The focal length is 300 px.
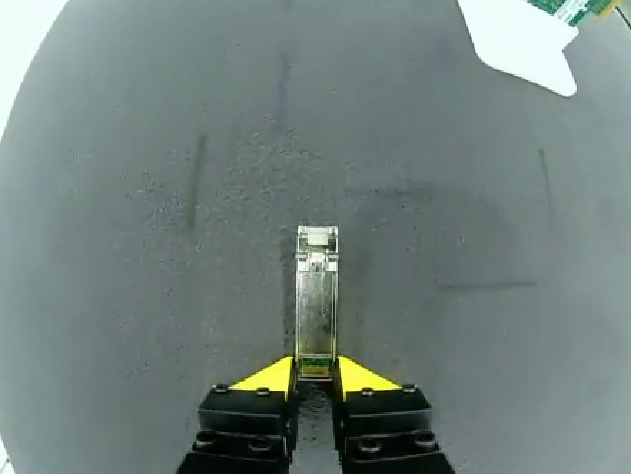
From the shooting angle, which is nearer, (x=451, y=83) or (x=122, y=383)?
(x=122, y=383)

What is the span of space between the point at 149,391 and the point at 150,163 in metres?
0.098

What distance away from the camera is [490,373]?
0.341 feet

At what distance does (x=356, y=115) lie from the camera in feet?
0.392

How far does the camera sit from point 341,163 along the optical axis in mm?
116

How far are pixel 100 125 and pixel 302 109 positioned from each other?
10.6 cm

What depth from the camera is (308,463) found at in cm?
9.8

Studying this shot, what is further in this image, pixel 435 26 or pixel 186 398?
pixel 435 26

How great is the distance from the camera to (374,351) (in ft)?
0.347

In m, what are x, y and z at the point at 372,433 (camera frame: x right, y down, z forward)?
(0.016, 0.056, 0.073)

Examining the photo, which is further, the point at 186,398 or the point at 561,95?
the point at 561,95

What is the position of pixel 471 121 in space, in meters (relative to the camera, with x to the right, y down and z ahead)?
(0.073, -0.055, 0.121)

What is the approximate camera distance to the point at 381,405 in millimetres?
77

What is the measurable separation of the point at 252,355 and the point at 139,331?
0.050m

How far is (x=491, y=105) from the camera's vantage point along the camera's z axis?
0.402 ft

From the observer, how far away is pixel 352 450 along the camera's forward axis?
2.62 inches

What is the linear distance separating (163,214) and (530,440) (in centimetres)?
20.6

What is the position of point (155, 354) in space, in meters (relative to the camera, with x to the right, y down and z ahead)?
(-0.066, 0.047, 0.104)

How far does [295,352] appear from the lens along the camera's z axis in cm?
10.6

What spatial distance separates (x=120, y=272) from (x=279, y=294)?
7.0cm

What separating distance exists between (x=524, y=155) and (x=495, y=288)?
0.069 m
